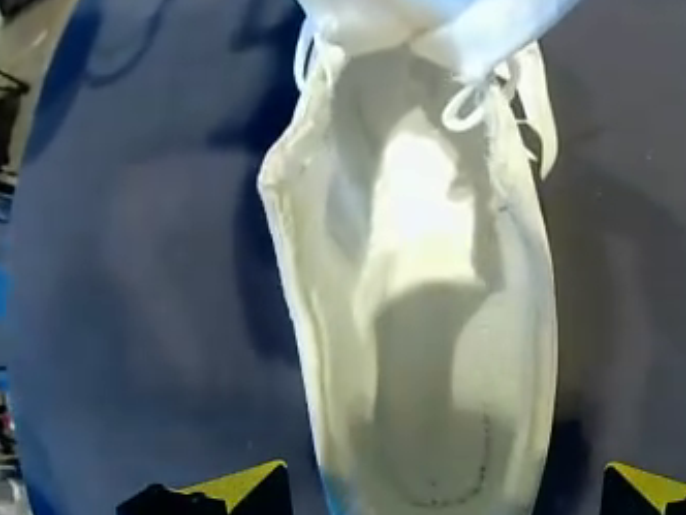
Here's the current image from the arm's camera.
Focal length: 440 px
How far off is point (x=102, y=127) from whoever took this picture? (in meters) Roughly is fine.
0.27 meters.
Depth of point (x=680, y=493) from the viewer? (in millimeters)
62 millimeters.
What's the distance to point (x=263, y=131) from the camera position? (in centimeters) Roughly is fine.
23 centimeters.
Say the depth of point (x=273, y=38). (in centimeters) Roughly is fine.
24 centimeters.
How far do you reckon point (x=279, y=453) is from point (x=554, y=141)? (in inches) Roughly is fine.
8 inches.
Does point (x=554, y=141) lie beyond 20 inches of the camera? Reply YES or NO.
NO.
